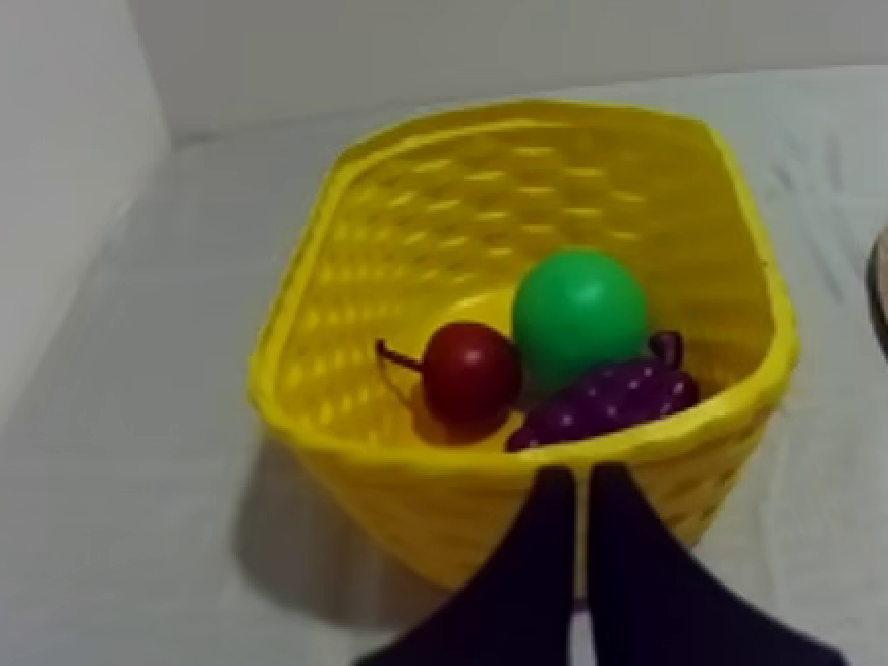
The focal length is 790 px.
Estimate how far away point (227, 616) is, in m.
0.306
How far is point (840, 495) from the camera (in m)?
0.327
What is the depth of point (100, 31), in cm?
58.0
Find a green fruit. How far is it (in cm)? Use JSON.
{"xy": [577, 314], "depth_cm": 36.0}
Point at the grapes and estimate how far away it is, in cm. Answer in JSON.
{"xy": [605, 400], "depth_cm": 31.9}
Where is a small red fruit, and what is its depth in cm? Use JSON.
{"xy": [469, 371], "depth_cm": 36.8}
